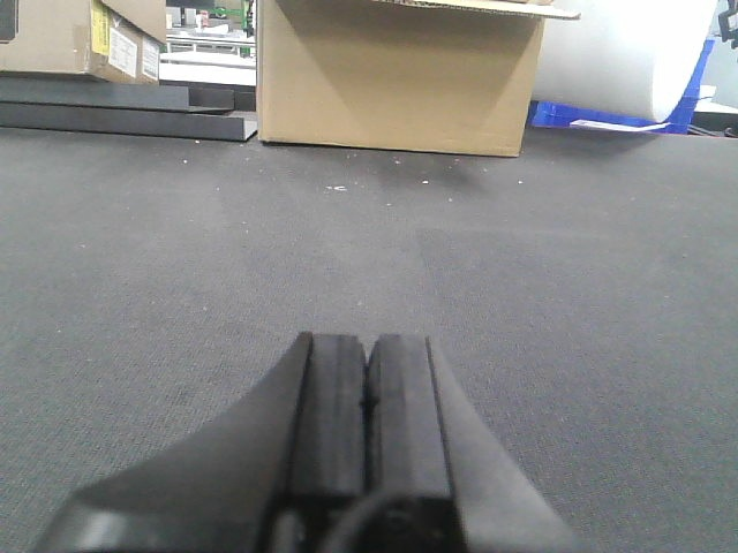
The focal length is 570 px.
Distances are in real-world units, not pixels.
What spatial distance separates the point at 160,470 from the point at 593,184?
2.790 feet

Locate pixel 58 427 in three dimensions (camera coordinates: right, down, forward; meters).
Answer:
(-0.149, 0.089, 0.288)

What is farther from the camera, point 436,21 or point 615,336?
point 436,21

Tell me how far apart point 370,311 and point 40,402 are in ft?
0.722

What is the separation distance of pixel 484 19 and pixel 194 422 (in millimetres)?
788

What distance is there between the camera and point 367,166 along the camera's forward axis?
839 mm

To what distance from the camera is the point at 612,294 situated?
487mm

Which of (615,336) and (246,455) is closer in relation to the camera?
(246,455)

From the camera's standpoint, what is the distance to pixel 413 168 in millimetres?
843

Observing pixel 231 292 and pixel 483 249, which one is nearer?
pixel 231 292

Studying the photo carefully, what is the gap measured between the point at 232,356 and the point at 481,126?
712 millimetres

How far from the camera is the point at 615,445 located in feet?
1.011

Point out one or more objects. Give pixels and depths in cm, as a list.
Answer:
- smaller labelled carton (81,35): 85.5 cm

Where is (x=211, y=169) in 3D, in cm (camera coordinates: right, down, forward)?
(-19.3, -10.9, 76.6)

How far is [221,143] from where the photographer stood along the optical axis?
918 millimetres

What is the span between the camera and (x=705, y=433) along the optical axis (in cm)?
32.3

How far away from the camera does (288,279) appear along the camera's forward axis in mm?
471

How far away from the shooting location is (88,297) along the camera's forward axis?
416 millimetres
